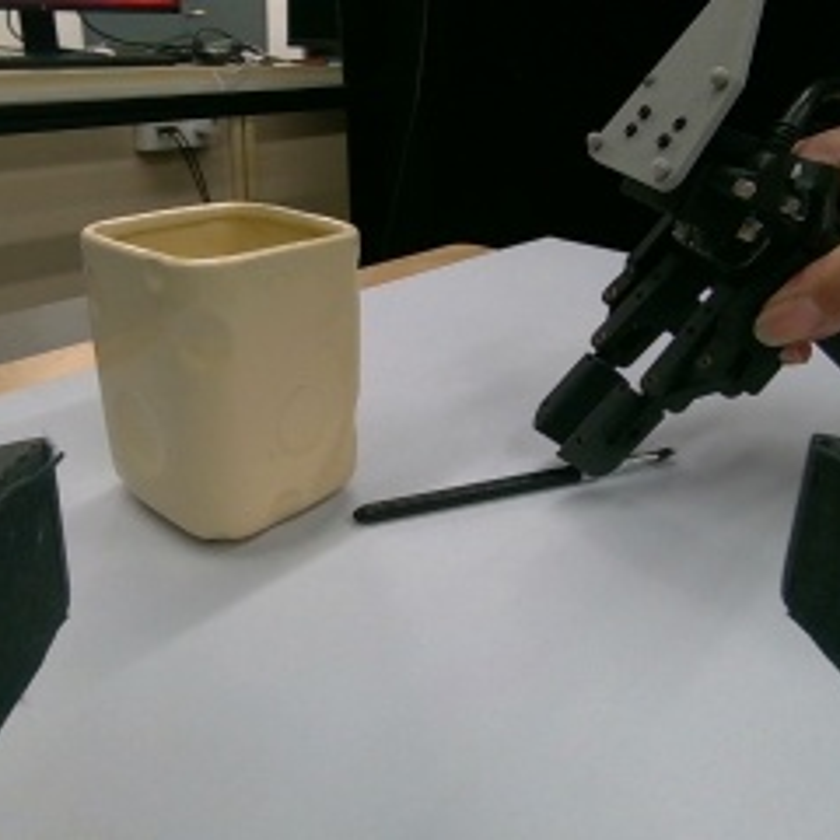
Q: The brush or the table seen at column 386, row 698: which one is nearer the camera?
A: the table
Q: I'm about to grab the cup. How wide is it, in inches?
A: roughly 3.8 inches
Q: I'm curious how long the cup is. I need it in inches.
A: roughly 5.4 inches
